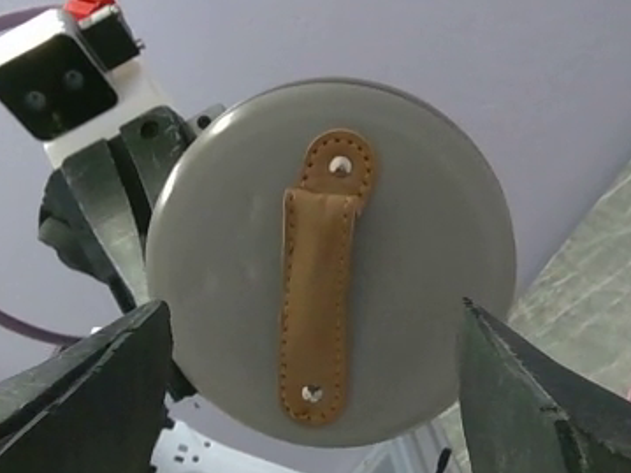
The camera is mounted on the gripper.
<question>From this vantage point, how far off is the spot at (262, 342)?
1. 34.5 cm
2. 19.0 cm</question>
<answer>2. 19.0 cm</answer>
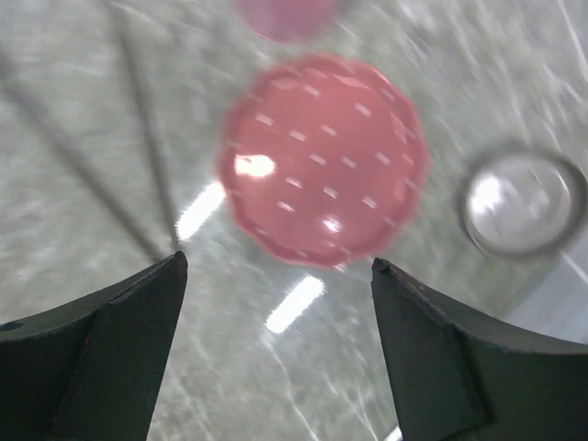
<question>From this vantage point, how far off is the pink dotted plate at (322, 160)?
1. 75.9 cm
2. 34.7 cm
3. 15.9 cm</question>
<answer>2. 34.7 cm</answer>
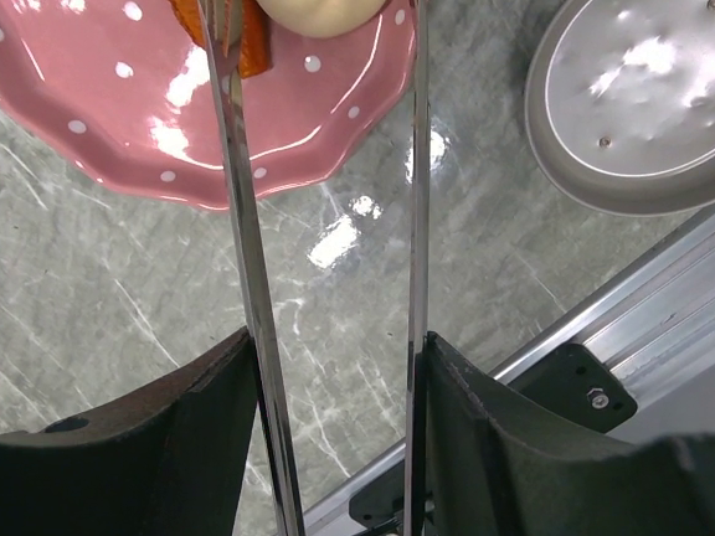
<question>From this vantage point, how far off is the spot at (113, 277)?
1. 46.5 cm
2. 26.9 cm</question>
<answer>2. 26.9 cm</answer>
